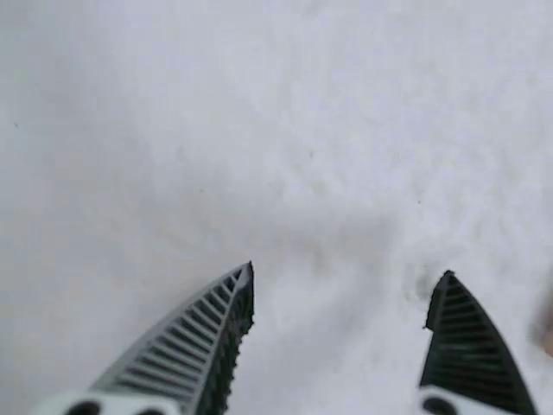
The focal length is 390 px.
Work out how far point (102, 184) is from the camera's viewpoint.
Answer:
approximately 14.0 cm
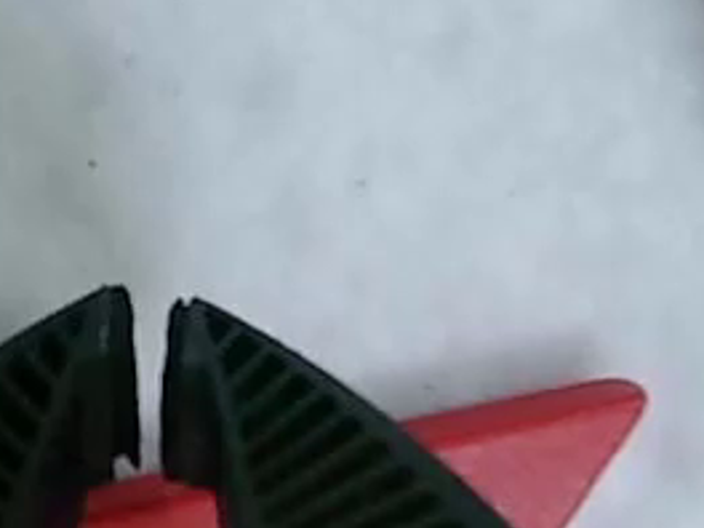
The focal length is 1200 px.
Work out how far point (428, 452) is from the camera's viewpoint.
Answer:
approximately 10.2 cm
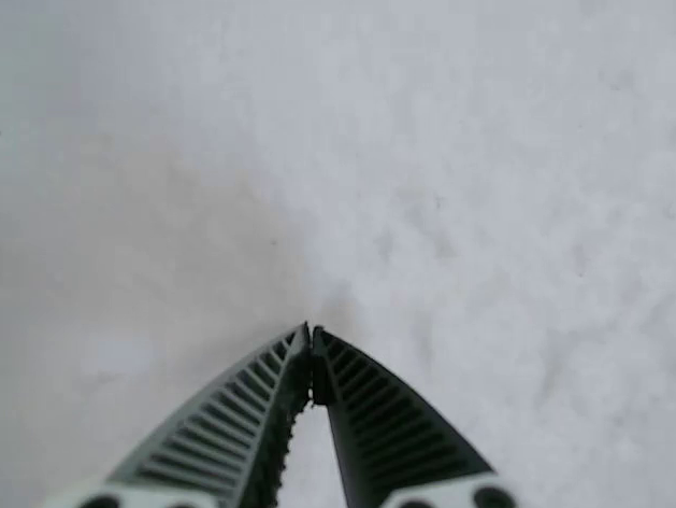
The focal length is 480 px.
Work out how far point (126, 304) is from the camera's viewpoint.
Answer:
approximately 12.7 cm
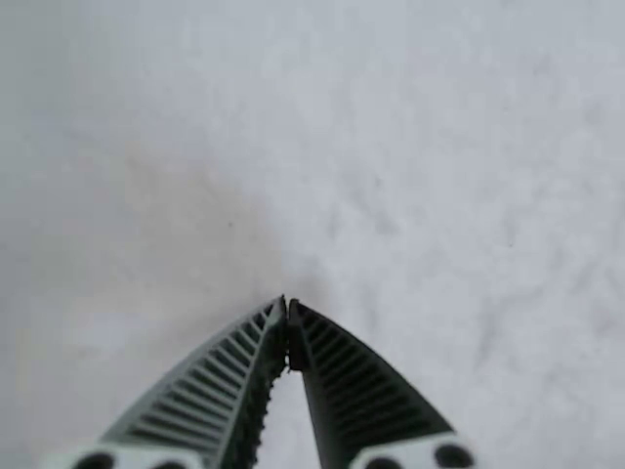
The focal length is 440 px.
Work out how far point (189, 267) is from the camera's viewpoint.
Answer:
approximately 12.5 cm
